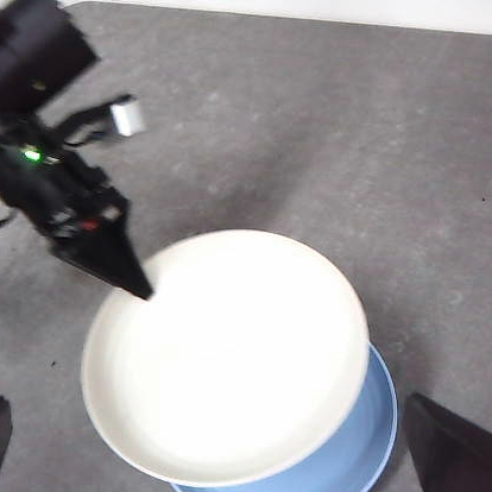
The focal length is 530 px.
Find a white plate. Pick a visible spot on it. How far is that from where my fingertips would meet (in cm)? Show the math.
Where the fingertips would meet: at (211, 412), depth ≈ 12.3 cm
White plate: at (219, 379), depth ≈ 37.6 cm
Ahead = object depth − fingertip depth = 37.6 − 12.3 = 25.3 cm
Right of the fingertips ≈ 0.8 cm
Down from the fingertips ≈ 3.8 cm
Straight-line distance = √(ahead² + right² + down²) = √(25.3² + 0.8² + 3.8²) = 25.6 cm
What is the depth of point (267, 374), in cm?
36.9
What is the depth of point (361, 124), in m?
0.634
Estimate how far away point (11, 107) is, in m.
0.336
